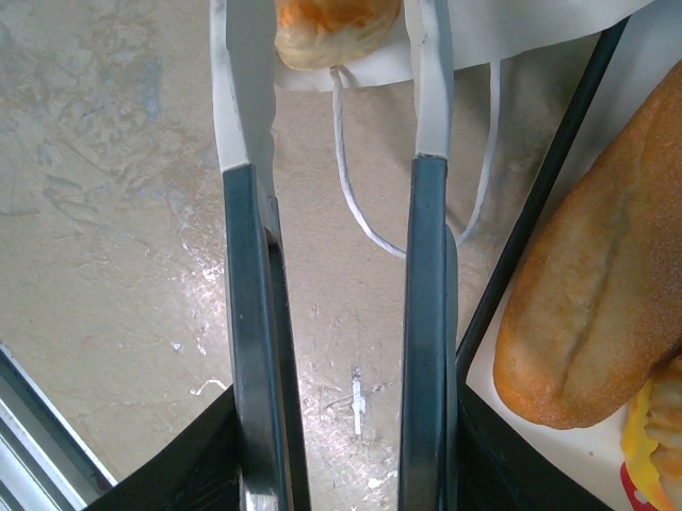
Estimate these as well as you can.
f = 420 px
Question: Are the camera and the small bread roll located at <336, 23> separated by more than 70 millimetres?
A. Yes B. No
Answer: A

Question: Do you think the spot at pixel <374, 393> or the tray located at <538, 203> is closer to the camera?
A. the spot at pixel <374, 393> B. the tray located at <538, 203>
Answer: B

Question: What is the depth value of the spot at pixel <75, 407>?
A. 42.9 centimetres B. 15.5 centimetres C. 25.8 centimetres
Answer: C

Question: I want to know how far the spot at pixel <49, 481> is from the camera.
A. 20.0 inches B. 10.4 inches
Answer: B

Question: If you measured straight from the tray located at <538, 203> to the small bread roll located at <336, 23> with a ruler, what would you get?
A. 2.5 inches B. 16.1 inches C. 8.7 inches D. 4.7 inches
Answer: D

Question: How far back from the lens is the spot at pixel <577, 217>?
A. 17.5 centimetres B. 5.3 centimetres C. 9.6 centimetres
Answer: A

